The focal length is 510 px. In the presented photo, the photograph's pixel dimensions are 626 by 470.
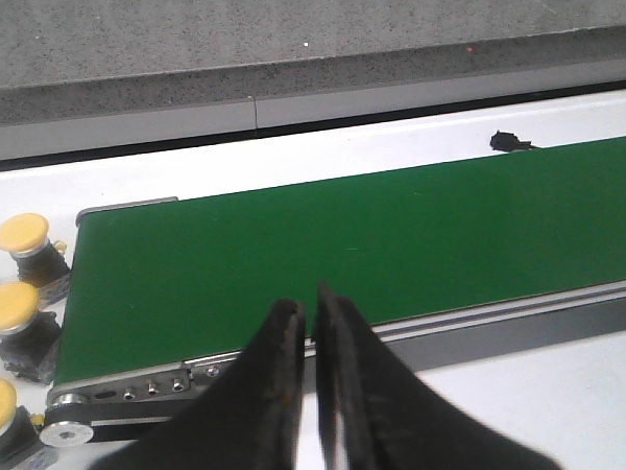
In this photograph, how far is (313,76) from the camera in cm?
55.1

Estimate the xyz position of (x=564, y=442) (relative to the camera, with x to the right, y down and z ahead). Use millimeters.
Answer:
(168, 138, 352)

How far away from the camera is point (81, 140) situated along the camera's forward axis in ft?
1.821

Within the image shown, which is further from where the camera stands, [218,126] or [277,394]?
[218,126]

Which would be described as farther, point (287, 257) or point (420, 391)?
point (287, 257)

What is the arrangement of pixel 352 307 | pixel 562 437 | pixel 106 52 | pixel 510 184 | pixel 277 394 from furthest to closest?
pixel 106 52 → pixel 510 184 → pixel 562 437 → pixel 352 307 → pixel 277 394

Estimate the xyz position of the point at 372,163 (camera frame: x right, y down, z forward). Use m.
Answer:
(0.066, -0.079, 0.562)

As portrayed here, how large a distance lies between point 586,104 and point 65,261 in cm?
62.0

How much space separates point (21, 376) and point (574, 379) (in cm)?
40.5

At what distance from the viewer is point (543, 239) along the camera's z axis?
0.386 m

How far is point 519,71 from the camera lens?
2.006 feet

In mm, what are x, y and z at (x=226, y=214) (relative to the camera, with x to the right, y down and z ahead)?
(-69, -16, 407)

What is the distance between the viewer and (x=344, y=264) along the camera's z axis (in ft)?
1.217

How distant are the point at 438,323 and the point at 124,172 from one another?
373mm

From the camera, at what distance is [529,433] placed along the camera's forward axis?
35.7 centimetres

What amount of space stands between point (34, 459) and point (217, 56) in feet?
1.291

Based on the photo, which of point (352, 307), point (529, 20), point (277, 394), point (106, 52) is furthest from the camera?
point (529, 20)

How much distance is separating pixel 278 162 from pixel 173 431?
509 mm

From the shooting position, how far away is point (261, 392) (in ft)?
0.253

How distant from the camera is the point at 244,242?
0.386 meters

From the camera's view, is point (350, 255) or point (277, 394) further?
point (350, 255)

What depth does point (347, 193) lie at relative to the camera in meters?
0.424

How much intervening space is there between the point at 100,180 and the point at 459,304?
39.1cm
